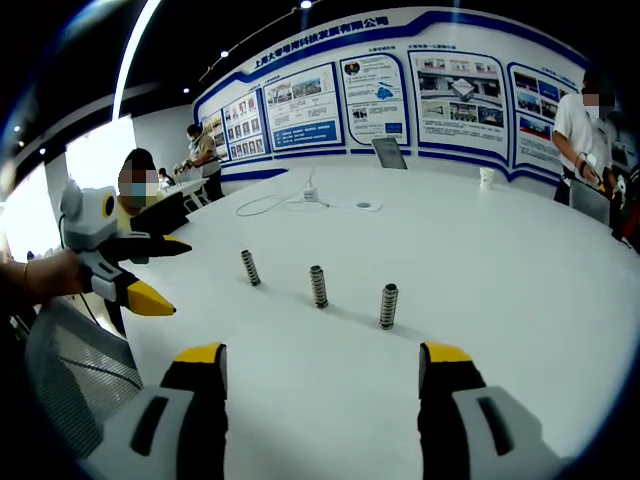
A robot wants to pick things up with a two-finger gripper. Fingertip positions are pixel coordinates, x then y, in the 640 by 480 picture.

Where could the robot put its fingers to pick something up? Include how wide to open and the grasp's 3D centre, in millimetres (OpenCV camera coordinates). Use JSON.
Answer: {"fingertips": [[379, 292], [399, 326]], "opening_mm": 53, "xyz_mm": [69, 64, 208]}

